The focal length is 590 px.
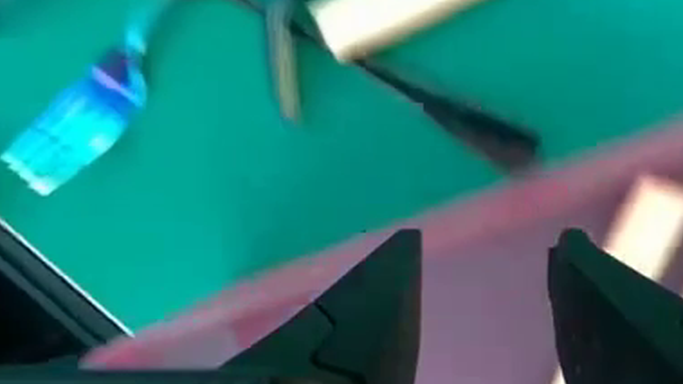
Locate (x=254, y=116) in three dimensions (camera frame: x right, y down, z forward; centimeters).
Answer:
(-3.5, -3.2, 25.3)

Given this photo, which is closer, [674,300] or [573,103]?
[674,300]

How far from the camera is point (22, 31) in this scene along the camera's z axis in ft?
0.925

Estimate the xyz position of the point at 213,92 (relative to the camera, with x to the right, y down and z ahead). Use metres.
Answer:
(-0.053, -0.042, 0.257)

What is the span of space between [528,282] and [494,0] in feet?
0.357

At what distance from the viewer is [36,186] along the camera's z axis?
0.982ft

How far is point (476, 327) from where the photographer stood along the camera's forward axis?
0.782ft

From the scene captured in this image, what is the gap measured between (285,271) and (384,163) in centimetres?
6.9

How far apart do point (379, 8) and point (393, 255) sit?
0.469 feet

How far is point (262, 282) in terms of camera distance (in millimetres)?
272

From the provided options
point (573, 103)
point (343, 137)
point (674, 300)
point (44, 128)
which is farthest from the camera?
point (44, 128)

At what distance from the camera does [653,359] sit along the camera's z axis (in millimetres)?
63

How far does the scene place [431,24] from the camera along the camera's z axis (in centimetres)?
21.6

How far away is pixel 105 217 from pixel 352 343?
253 mm

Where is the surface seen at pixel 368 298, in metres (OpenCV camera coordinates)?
(0.004, 0.014, 0.077)

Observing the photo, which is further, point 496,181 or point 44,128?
point 44,128

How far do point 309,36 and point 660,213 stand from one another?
0.148m

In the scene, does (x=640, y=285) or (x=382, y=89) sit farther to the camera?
(x=382, y=89)

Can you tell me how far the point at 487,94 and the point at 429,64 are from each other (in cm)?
2.5

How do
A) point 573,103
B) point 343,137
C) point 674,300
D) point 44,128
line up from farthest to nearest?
point 44,128 → point 343,137 → point 573,103 → point 674,300

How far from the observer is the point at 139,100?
0.886 feet

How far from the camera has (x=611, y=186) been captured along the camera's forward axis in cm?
20.5

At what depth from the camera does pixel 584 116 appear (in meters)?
0.203
